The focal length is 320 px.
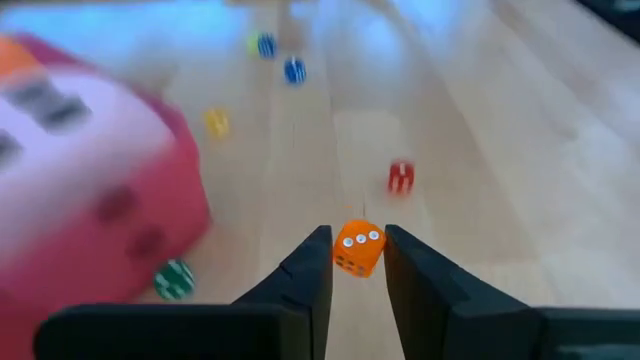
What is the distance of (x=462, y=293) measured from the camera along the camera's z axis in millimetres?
63

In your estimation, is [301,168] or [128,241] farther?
[301,168]

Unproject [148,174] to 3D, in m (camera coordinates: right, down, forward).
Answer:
(-0.079, -0.004, 0.146)

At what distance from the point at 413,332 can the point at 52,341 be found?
67mm

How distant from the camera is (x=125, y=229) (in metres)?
0.145

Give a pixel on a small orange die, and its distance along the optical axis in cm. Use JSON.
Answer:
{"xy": [358, 247], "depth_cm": 10.0}

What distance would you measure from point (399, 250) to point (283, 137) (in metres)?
0.200

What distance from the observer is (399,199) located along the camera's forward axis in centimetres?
22.0

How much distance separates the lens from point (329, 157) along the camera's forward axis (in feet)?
0.826

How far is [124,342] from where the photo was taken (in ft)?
0.122

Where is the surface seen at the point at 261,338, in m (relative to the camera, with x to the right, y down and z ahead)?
(-0.007, 0.018, 0.037)

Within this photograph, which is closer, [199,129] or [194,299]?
[194,299]

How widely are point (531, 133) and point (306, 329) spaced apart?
0.905 feet

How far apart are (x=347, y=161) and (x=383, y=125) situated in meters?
0.054

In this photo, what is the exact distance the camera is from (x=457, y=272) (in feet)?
0.236

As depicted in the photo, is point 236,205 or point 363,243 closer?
point 363,243

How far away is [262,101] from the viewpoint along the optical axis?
1.002ft

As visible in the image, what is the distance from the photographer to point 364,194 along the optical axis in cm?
22.4
